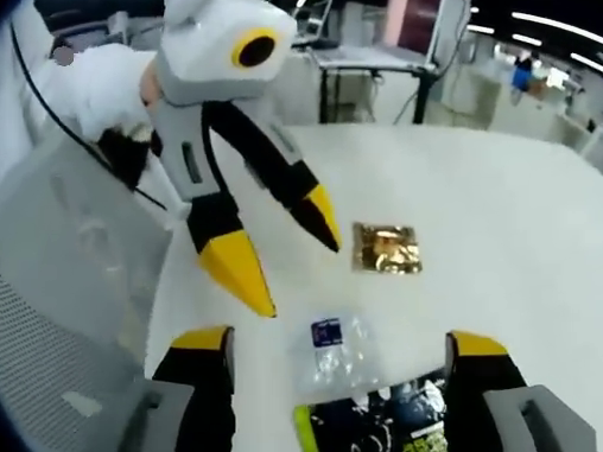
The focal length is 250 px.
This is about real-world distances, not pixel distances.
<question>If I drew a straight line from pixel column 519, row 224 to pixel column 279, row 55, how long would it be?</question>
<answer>About 34.0 cm.</answer>
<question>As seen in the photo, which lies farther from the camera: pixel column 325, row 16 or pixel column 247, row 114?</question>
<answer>Pixel column 325, row 16.</answer>
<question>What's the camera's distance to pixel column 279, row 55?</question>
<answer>About 12.3 cm.</answer>
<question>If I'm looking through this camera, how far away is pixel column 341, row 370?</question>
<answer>About 15.4 cm.</answer>
